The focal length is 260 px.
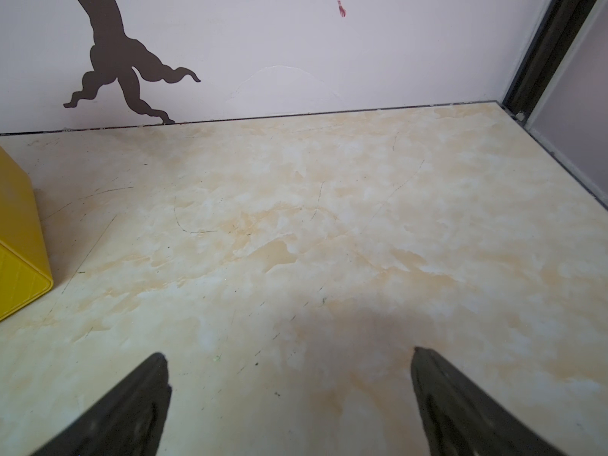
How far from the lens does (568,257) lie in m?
0.213

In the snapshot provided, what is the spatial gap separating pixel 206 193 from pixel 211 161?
0.059 meters

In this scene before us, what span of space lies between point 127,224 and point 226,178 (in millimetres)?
114

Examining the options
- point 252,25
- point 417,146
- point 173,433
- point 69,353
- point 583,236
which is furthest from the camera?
point 252,25

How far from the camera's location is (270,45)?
0.369 metres

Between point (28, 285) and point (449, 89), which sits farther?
point (449, 89)

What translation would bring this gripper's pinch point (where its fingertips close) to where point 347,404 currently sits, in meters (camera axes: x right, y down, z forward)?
(0.029, 0.051, 0.061)

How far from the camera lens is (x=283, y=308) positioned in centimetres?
19.7

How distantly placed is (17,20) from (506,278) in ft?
2.214

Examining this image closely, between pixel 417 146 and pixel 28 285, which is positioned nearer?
pixel 28 285

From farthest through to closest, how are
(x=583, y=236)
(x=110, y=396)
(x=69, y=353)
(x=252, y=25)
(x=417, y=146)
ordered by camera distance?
1. (x=252, y=25)
2. (x=417, y=146)
3. (x=583, y=236)
4. (x=69, y=353)
5. (x=110, y=396)

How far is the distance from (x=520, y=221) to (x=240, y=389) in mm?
265

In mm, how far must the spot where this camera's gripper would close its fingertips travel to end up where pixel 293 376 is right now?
83

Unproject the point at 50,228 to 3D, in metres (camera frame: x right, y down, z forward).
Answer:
(-0.275, 0.001, 0.263)

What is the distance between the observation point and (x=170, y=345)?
18.3 cm

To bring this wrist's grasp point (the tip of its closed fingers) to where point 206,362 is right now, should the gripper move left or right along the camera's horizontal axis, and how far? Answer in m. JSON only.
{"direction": "left", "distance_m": 0.063}

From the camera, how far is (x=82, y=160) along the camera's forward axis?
345 mm

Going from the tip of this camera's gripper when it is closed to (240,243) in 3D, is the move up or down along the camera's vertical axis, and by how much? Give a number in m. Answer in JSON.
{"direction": "up", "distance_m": 0.035}

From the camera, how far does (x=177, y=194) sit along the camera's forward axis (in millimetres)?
287

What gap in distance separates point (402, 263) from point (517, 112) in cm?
36.0

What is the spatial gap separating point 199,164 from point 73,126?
32.5cm

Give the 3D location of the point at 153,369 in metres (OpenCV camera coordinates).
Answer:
(-0.051, 0.044, 0.085)

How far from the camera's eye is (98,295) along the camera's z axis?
210 millimetres

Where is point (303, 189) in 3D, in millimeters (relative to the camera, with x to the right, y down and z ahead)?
(-2, -40, 280)

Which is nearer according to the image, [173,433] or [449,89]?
[173,433]

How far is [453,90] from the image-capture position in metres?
0.406

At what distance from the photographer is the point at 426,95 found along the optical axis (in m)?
0.410
